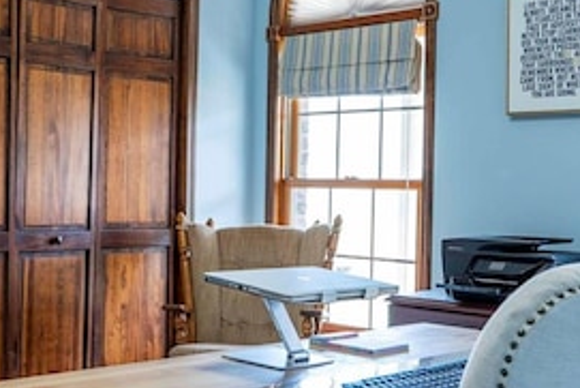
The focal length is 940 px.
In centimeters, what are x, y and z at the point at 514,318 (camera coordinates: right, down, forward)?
(31, 17, 135)

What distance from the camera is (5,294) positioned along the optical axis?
395 cm

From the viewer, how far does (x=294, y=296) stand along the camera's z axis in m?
2.01

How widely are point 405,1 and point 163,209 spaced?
152 centimetres

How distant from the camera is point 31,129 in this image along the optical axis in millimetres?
4026

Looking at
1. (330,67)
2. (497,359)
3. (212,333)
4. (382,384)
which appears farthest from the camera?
(330,67)

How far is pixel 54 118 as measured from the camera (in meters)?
4.12

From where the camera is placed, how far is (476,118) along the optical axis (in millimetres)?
4099

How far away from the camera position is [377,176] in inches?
179

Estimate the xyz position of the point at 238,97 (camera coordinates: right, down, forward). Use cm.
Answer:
(-27, -51, 493)

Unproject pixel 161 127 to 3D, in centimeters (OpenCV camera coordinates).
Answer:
(-64, -33, 461)

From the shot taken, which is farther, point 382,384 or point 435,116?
point 435,116

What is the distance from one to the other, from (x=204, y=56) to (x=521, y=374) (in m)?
3.62

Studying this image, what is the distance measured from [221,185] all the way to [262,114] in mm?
442

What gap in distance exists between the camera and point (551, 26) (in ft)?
12.6

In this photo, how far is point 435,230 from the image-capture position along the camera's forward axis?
4.23m

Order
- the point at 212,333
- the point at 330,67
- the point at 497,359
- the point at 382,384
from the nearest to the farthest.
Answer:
1. the point at 497,359
2. the point at 382,384
3. the point at 212,333
4. the point at 330,67

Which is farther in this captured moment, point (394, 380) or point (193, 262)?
point (193, 262)

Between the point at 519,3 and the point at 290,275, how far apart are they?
2.18 meters

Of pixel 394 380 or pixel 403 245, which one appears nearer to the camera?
pixel 394 380

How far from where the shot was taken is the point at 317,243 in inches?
154

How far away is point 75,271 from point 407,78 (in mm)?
1743

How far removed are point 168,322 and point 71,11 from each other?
157cm
